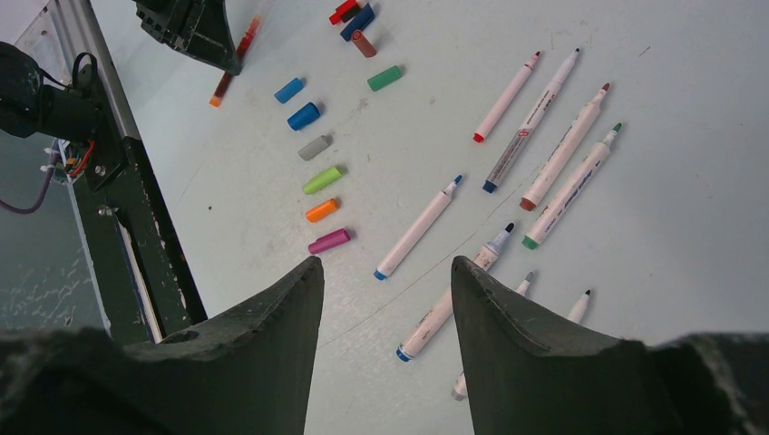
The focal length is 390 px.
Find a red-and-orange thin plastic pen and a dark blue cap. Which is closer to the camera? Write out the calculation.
Red-and-orange thin plastic pen: pixel (215, 101), depth ≈ 45.6 cm
Dark blue cap: pixel (308, 113), depth ≈ 39.0 cm
Compare the depths: 39.0 < 45.6
Answer: dark blue cap
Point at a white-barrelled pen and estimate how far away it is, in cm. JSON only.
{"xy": [580, 304], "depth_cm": 27.6}
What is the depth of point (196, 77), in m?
0.484
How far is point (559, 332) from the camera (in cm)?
7.7
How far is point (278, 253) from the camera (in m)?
0.391
